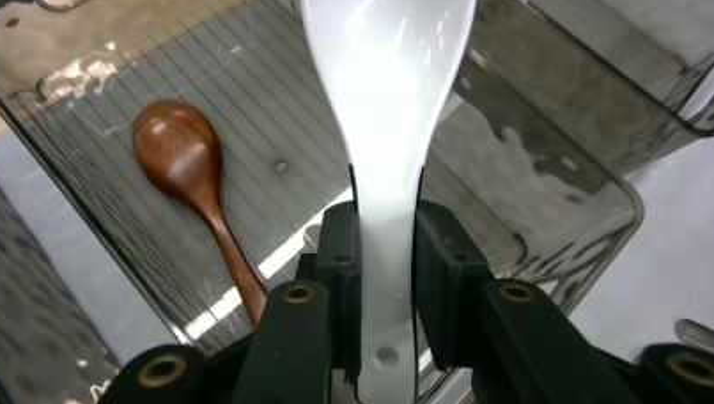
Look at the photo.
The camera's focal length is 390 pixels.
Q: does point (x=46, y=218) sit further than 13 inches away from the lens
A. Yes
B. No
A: B
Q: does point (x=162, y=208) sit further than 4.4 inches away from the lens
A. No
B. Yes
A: B
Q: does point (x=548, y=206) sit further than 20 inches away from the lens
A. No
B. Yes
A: A
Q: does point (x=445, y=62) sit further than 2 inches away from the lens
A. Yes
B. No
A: A
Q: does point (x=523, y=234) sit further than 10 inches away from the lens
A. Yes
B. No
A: B
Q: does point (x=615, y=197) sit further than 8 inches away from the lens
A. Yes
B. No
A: B
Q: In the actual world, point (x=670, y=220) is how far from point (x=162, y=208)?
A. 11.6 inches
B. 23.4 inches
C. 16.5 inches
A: A
